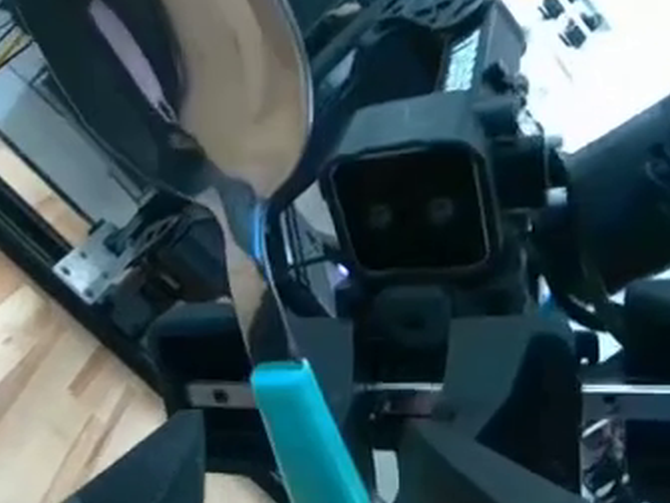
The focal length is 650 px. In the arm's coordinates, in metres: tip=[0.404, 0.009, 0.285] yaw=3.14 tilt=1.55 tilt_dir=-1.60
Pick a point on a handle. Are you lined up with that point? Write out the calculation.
Handle: pixel (324, 486)
Going straight down, the gripper lands at: (304, 443)
Error right in the picture ≈ 0.011 m
Error up in the picture ≈ 0.003 m
Picture right, in the arm's axes = (cos(yaw), sin(yaw)) = (cos(3.14), sin(3.14)) = (-1.000, 0.002)
Picture up, in the arm's axes = (-sin(yaw), cos(yaw)) = (-0.002, -1.000)
Move = error right · picture right + error up · picture up = 0.011 · (-1.000, 0.002) + 0.003 · (-0.002, -1.000) = (-0.011, -0.003) m
Target = tip + move = (0.404, 0.009) + (-0.011, -0.003) = (0.393, 0.006) m
Distance to move = √((-0.011)² + (-0.003)²) = 0.011 m
Lined up (within 0.02 m)? 0.011 < 0.02, so yes
